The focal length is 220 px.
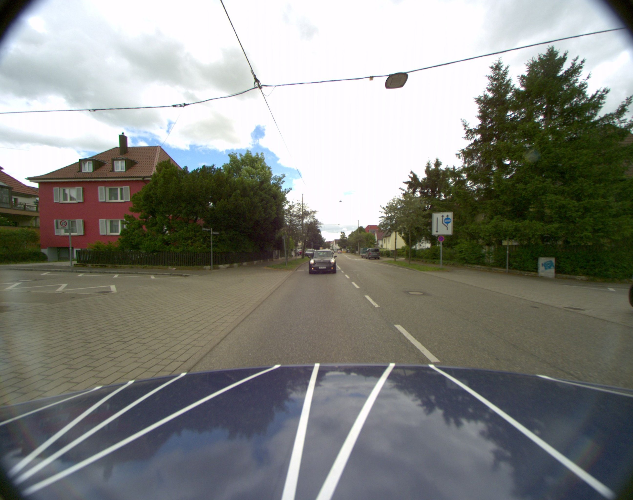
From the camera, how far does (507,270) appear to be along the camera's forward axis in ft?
45.9

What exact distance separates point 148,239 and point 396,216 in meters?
19.7

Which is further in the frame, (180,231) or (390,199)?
(390,199)

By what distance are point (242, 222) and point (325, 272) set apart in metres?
6.88

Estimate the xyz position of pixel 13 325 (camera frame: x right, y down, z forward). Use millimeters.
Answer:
(-6346, 1512, 4630)

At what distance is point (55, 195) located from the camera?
19.7m

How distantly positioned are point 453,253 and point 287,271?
14.5 metres

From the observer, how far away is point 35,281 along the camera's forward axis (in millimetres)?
10119

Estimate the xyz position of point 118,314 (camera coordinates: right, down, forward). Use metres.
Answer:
(-5.00, 1.56, 5.57)

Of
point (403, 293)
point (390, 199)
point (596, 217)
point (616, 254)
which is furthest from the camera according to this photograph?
point (390, 199)

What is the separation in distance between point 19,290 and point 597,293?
2218 cm

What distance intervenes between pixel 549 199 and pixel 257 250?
19996 mm

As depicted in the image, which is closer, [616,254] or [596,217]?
[596,217]

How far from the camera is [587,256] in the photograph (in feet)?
39.3

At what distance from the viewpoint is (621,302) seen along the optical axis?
23.0 ft

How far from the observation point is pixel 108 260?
14235 millimetres

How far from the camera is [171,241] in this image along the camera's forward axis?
14021 mm

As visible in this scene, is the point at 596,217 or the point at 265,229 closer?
the point at 596,217

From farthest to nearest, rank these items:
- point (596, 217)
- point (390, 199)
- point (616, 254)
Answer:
point (390, 199), point (616, 254), point (596, 217)

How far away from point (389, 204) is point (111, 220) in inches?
1052

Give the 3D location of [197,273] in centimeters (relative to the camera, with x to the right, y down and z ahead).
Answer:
(-734, 129, 1359)

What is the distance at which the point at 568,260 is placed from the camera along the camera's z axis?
12.2m

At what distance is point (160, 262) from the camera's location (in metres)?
14.0
